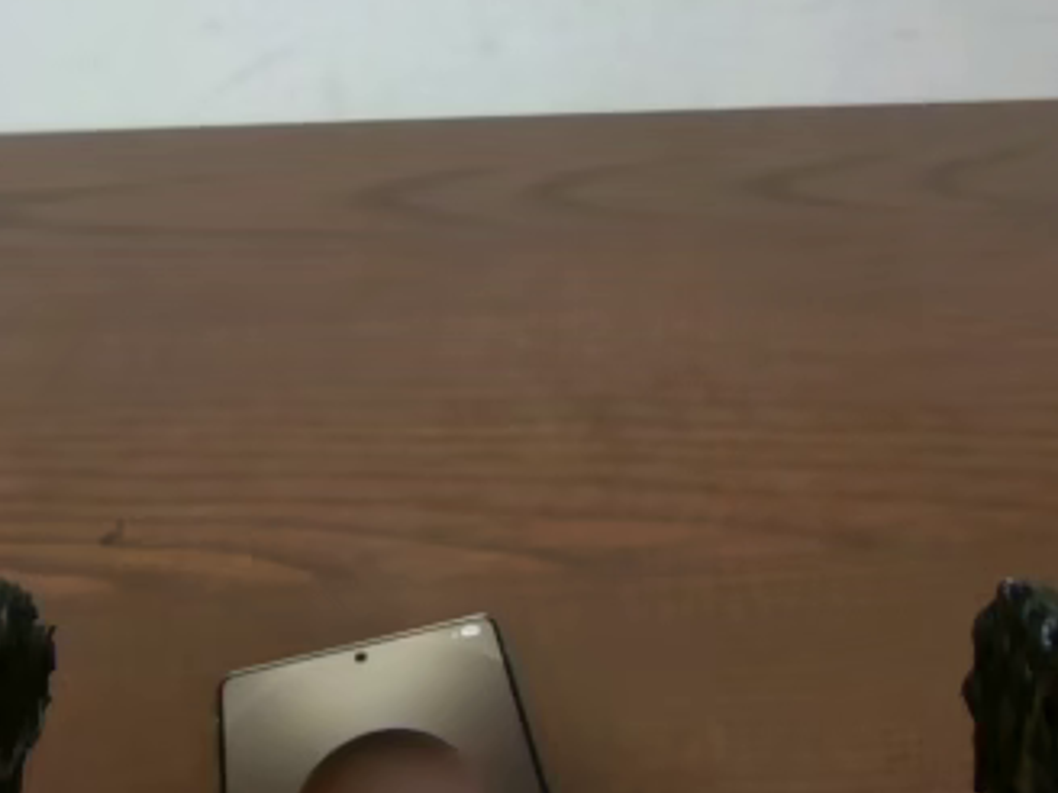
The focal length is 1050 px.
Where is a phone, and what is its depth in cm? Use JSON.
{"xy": [369, 726], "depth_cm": 26.6}
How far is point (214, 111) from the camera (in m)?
0.591
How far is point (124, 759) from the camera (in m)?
0.264
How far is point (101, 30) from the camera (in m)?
0.566
